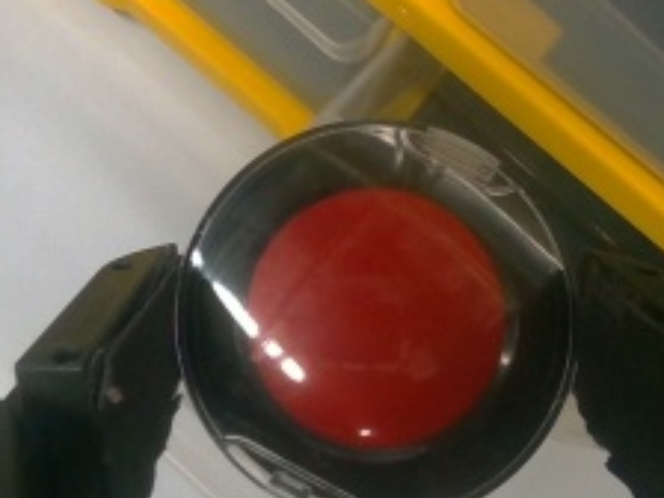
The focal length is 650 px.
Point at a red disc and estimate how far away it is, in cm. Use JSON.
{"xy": [374, 306], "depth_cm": 8.3}
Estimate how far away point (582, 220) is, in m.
0.23
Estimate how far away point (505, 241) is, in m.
0.09
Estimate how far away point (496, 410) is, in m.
0.08
